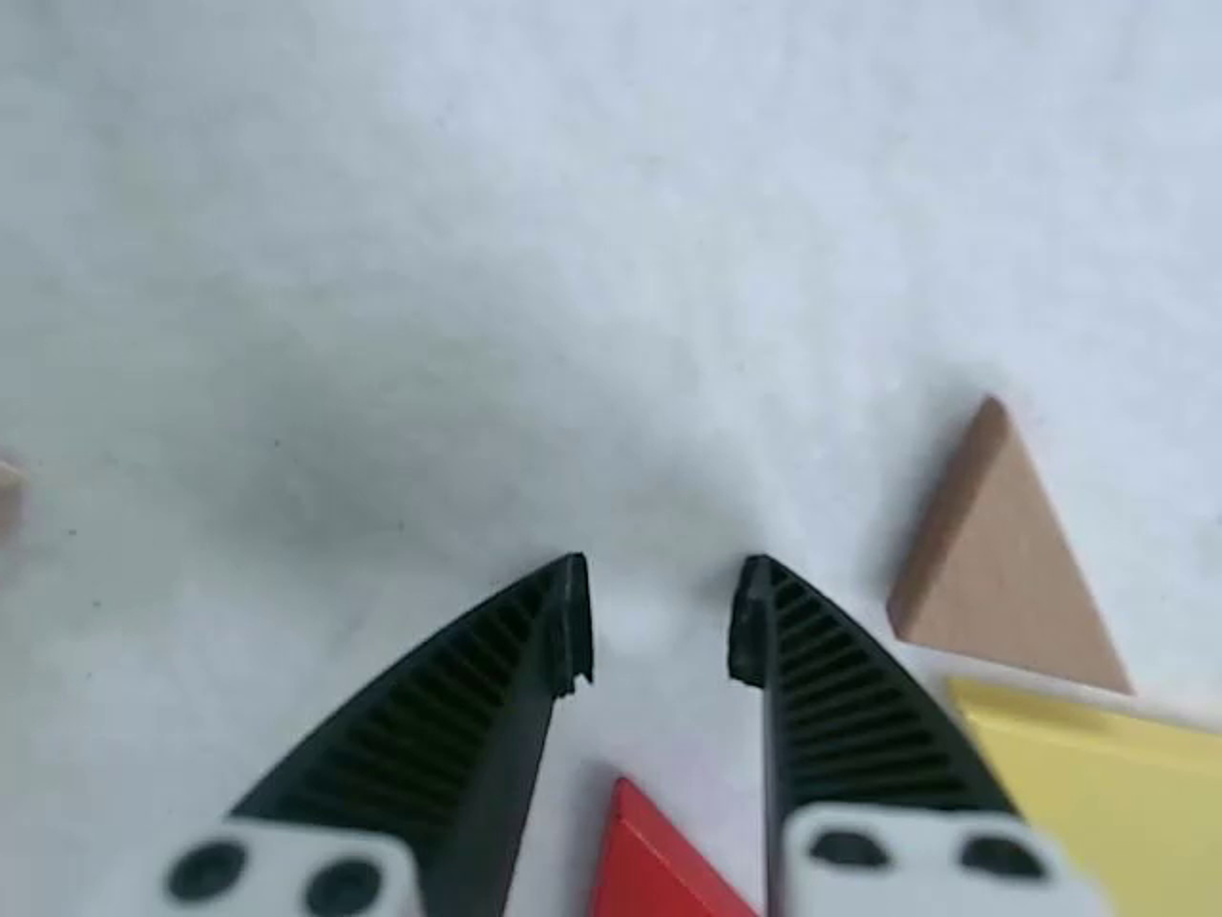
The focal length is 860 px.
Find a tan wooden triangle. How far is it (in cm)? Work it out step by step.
Location: (1003, 554)
Opposite edges: (890, 620), (1067, 542)
Span in the image = sqrt((1067 - 890)^2 + (620 - 542)^2) = 193 px
Real span: about 2.4 cm
Depth = focal length * real span / span in the image = 860 * 2.4 / 193 = 10.7 cm
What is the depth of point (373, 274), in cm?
10.5
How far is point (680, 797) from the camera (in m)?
0.140
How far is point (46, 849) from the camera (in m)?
0.157
